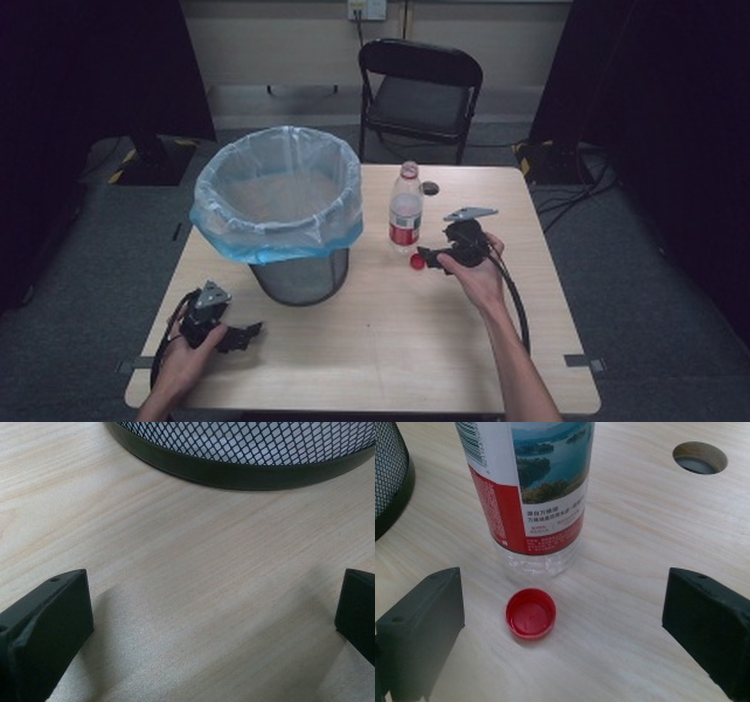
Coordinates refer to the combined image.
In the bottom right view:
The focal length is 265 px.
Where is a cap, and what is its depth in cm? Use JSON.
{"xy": [529, 614], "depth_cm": 17.8}
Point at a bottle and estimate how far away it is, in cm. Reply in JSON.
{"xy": [532, 486], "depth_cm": 12.3}
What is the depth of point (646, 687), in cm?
15.3
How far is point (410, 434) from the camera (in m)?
0.301
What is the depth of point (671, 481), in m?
0.241
